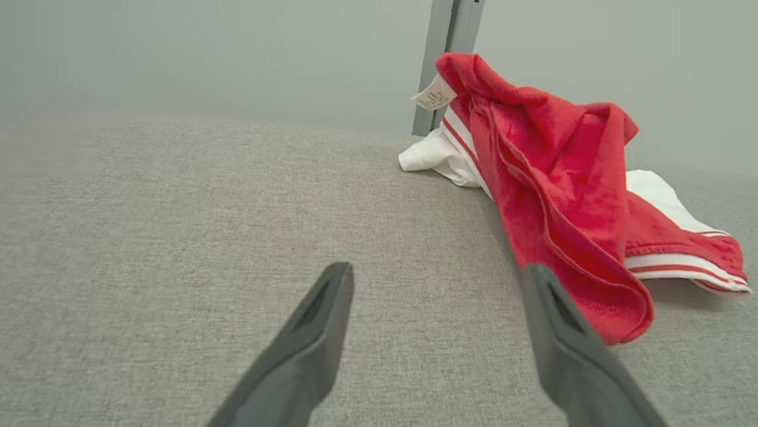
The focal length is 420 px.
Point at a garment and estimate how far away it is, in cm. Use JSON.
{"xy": [599, 223], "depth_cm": 23.8}
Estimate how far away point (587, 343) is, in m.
0.077
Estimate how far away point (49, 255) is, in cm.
21.3
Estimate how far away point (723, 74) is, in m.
0.773
